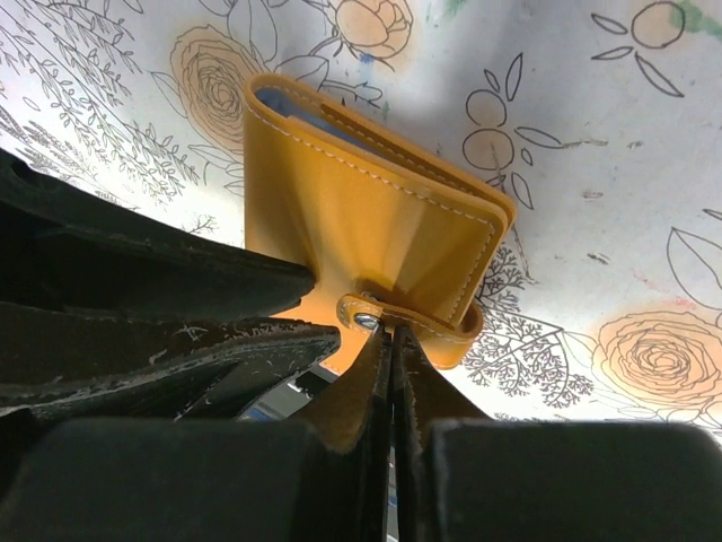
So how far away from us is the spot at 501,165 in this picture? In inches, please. 4.6 in
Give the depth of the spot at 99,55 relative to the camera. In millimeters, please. 163 mm
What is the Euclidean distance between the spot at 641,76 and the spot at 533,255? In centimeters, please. 5.2 cm
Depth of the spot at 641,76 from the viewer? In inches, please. 3.5 in
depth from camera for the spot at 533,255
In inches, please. 5.0 in
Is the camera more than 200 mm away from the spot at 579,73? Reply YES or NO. NO
